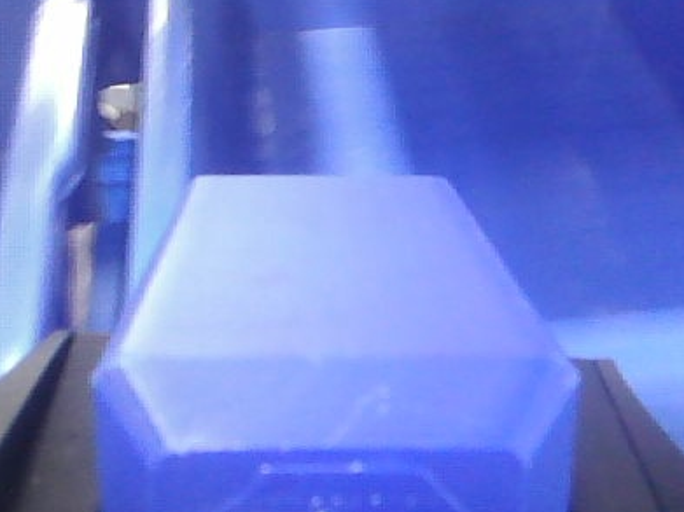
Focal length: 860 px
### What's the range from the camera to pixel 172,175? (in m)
0.312m

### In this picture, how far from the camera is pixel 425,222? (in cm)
10.6cm

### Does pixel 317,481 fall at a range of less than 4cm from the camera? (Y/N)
N

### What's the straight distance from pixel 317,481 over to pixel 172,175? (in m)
0.253m

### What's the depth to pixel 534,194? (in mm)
544mm

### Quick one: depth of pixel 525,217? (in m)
0.530m

